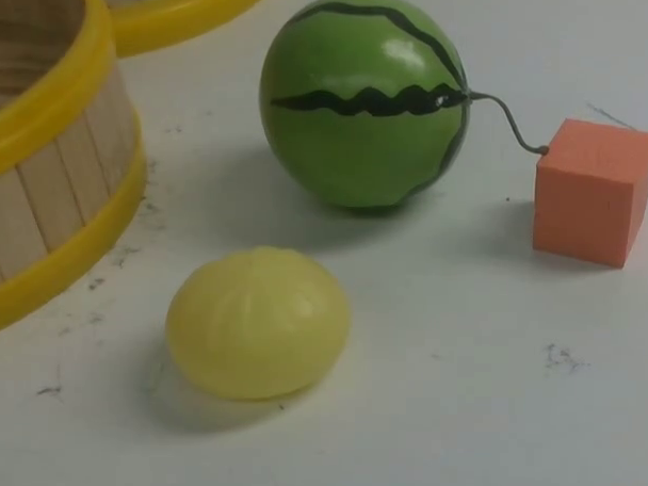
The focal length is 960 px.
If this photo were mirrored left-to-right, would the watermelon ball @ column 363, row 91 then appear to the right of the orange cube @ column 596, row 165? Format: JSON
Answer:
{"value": "yes"}
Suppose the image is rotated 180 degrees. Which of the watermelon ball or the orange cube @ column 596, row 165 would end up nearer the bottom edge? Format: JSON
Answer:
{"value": "the watermelon ball"}
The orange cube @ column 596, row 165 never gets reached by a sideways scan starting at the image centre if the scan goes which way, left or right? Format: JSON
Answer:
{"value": "left"}
